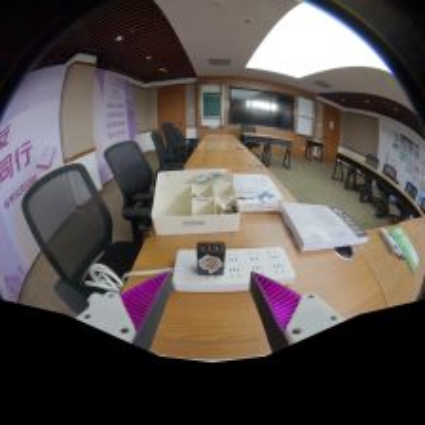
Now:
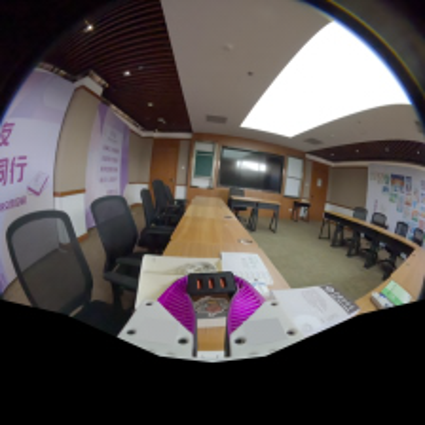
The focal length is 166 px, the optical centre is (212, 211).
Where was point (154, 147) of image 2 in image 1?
[159, 94]
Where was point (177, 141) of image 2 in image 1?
[182, 86]
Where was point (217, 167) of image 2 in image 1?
[226, 107]
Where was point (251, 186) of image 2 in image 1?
[262, 124]
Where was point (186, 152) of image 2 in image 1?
[193, 95]
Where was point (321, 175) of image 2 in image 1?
[333, 118]
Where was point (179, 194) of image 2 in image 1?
[190, 135]
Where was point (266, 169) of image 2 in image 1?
[277, 108]
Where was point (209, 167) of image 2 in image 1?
[218, 108]
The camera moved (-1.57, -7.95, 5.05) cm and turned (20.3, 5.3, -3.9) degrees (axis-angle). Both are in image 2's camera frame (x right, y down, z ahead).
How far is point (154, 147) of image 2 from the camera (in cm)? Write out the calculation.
In image 1: (159, 94)
Lens distortion: too large to triangulate
Estimated depth ≈ 498.6 cm
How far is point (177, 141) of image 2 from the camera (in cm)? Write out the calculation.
In image 1: (182, 86)
Lens distortion: too large to triangulate
Estimated depth ≈ 500.6 cm
